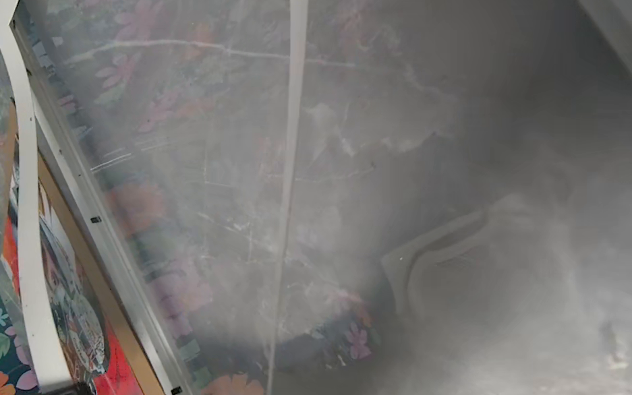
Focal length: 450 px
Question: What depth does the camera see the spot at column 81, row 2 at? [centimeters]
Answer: 30.2 cm from the camera.

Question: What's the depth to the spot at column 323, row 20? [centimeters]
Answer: Around 18.3 cm.

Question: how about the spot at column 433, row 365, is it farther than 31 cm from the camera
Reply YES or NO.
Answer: NO.

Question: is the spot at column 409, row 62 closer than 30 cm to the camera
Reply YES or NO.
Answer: YES.

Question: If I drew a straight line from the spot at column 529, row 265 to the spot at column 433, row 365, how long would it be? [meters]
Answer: My estimate is 0.059 m.

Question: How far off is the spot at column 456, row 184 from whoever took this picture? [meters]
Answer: It's about 0.166 m away.

